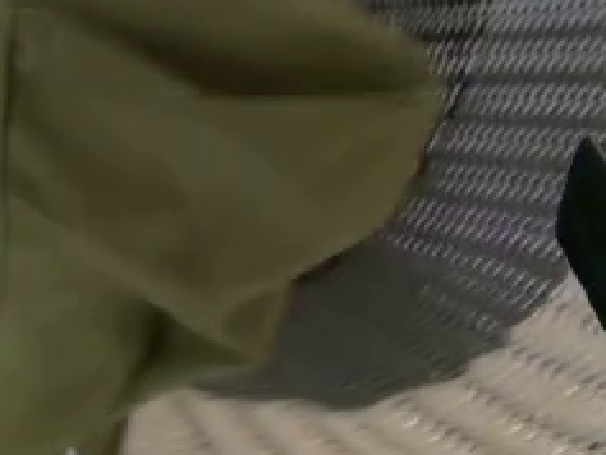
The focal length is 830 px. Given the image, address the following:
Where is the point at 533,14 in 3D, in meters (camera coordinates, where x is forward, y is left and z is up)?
(0.574, -0.152, 0.144)

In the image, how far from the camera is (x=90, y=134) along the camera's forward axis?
0.137m

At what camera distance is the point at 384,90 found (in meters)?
0.150

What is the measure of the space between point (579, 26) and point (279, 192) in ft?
1.502

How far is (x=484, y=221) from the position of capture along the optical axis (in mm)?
522

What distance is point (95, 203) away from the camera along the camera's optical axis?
0.453 ft

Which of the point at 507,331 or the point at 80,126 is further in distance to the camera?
the point at 507,331

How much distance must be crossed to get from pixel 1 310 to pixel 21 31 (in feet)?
0.166

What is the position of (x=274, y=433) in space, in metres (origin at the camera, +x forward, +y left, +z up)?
(0.346, 0.013, -0.084)

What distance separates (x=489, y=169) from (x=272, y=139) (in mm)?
428

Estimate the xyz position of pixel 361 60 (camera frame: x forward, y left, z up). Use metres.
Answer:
(0.149, -0.010, 0.030)

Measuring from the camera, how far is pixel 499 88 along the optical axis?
0.575m

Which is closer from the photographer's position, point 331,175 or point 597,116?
point 331,175

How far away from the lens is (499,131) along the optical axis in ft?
1.827

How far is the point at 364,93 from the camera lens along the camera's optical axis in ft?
0.488

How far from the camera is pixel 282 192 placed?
0.139 meters

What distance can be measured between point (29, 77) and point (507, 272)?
0.387 m

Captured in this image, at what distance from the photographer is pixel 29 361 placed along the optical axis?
0.507 feet

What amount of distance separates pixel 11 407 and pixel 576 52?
1.525 feet

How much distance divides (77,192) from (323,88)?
0.047 metres
